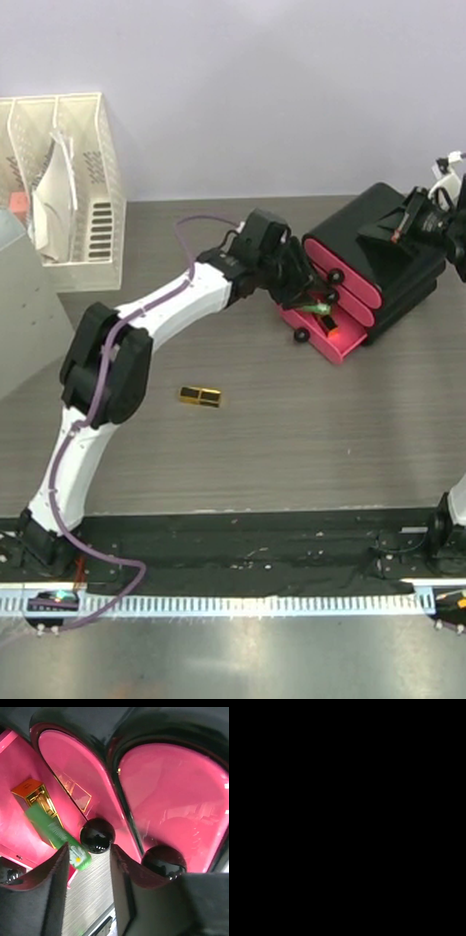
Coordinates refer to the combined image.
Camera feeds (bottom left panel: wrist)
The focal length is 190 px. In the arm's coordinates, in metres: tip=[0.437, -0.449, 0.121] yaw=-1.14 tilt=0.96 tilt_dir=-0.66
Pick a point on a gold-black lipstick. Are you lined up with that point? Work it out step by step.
Gold-black lipstick: pixel (34, 794)
Where the gripper would land if lowered straight down: (87, 843)
Error right in the picture ≈ -0.003 m
Error up in the picture ≈ 0.030 m
Picture right, in the arm's axes = (cos(yaw), sin(yaw)) = (cos(-1.14), sin(-1.14)) = (0.418, -0.909)
Picture up, in the arm's axes = (-sin(yaw), cos(yaw)) = (0.909, 0.418)
Move = error right × picture right + error up × picture up = -0.003 × (0.418, -0.909) + 0.030 × (0.909, 0.418) = (0.026, 0.015) m
Target = tip + move = (0.437, -0.449) + (0.026, 0.015) = (0.463, -0.434) m
Length of the move = √(0.026² + 0.015²) = 0.030 m
Lined up (within 0.02 m)? 0.030 ≥ 0.02, so no
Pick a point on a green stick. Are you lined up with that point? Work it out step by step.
Green stick: pixel (55, 835)
Where the gripper would land if lowered straight down: (87, 843)
Error right in the picture ≈ 0.000 m
Error up in the picture ≈ -0.005 m (measured in the arm's xy plane; from this camera angle, the point appears above the landing spot)
Picture right, in the arm's axes = (cos(yaw), sin(yaw)) = (cos(-1.14), sin(-1.14)) = (0.418, -0.909)
Picture up, in the arm's axes = (-sin(yaw), cos(yaw)) = (0.909, 0.418)
Move = error right × picture right + error up × picture up = 0.000 × (0.418, -0.909) + (-0.005) × (0.909, 0.418) = (-0.005, -0.002) m
Target = tip + move = (0.437, -0.449) + (-0.005, -0.002) = (0.432, -0.451) m
Length of the move = √((-0.005)² + (-0.002)²) = 0.005 m
Lined up (within 0.02 m)? 0.005 < 0.02, so yes
